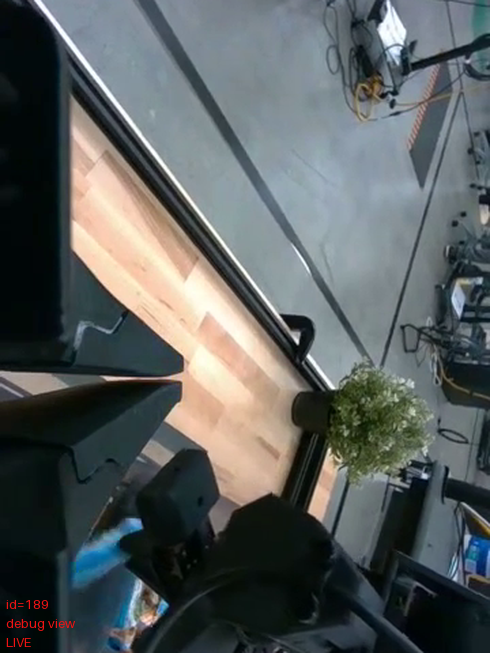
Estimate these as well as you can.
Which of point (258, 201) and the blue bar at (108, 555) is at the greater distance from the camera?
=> point (258, 201)
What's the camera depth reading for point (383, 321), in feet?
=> 10.8 ft
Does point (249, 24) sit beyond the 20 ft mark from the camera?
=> no
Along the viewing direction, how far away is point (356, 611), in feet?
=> 0.6 ft
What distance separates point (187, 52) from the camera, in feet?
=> 5.6 ft
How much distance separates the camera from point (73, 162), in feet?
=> 1.4 ft
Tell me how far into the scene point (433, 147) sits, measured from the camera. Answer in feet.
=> 13.3 ft
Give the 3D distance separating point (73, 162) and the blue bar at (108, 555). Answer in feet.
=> 1.2 ft
